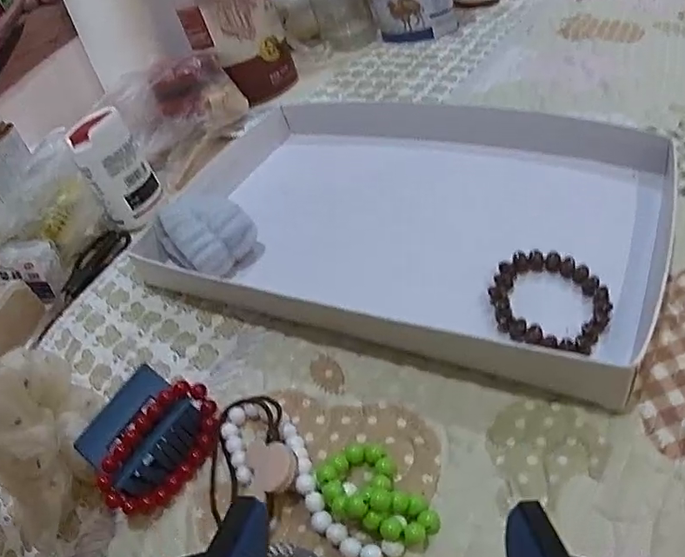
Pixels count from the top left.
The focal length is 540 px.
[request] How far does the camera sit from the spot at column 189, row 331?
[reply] Approx. 13.2 in
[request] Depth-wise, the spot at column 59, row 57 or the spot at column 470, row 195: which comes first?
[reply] The spot at column 470, row 195
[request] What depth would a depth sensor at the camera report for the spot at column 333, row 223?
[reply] Approx. 14.5 in
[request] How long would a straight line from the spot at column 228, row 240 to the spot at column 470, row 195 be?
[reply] Approx. 6.4 in
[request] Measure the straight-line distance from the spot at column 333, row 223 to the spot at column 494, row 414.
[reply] Approx. 7.3 in
